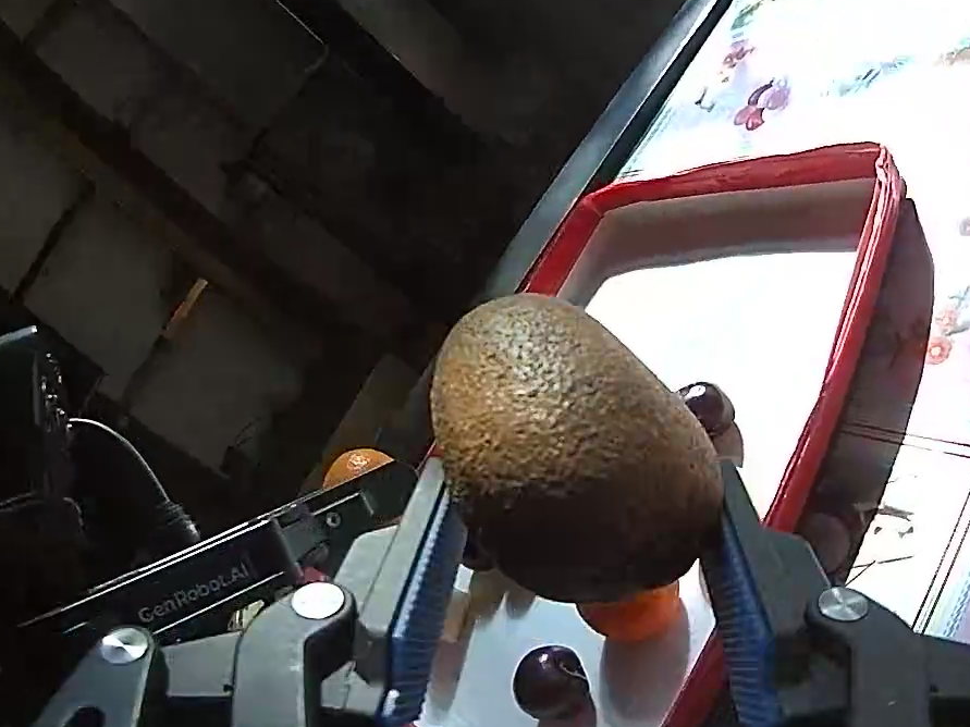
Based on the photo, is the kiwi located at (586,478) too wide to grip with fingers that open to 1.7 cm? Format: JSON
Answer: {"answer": true}
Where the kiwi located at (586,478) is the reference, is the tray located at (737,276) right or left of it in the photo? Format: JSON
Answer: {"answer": "right"}
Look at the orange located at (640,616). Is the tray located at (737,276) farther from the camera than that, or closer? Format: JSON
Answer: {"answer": "farther"}
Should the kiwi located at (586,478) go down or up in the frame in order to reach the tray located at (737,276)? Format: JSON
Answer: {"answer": "up"}
